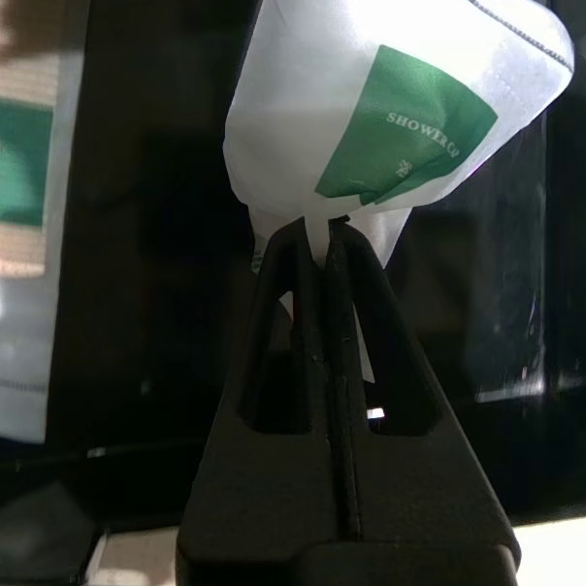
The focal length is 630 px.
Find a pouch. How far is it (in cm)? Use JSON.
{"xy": [390, 98], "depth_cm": 10.8}
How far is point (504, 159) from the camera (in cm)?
14.8
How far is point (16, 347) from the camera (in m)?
0.16
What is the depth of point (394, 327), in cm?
10.0
